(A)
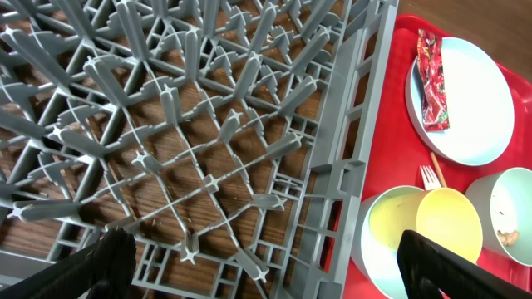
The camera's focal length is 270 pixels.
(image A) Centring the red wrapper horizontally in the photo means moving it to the left.
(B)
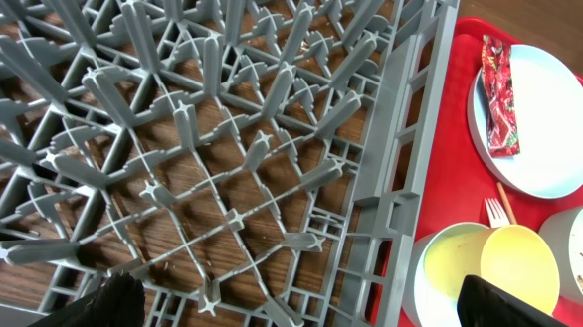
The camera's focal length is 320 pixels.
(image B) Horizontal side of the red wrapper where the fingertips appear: left
